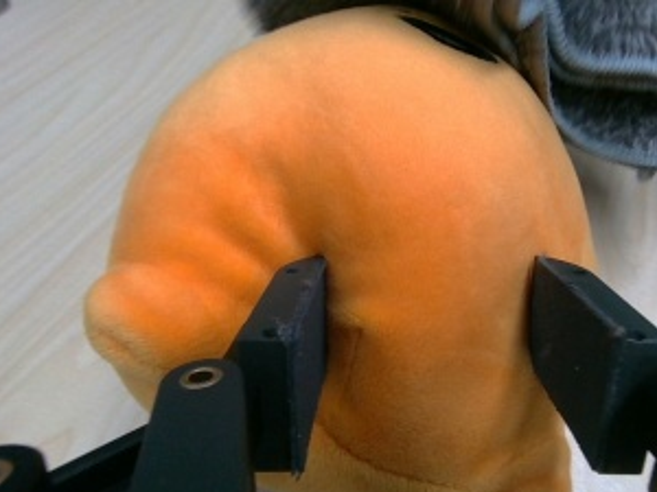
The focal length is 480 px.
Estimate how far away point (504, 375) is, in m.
0.092
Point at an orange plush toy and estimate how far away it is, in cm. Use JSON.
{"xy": [360, 147], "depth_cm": 8.6}
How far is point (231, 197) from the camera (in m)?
0.088
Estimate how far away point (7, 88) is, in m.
0.273
